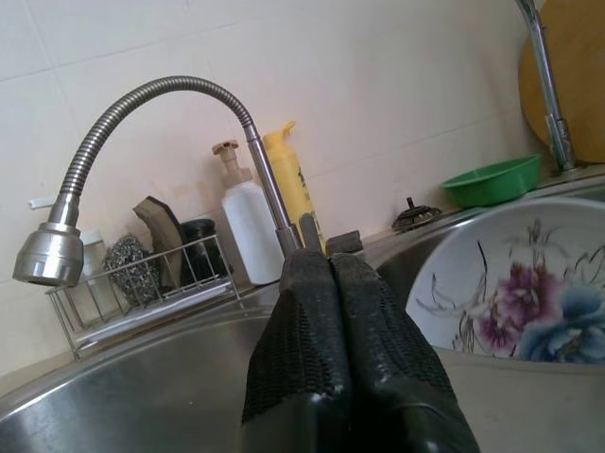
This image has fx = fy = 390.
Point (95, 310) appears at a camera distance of 43.9 cm.
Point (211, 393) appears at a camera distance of 38.9 cm.
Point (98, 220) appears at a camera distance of 48.0 cm.
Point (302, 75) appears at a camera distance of 54.8 cm.
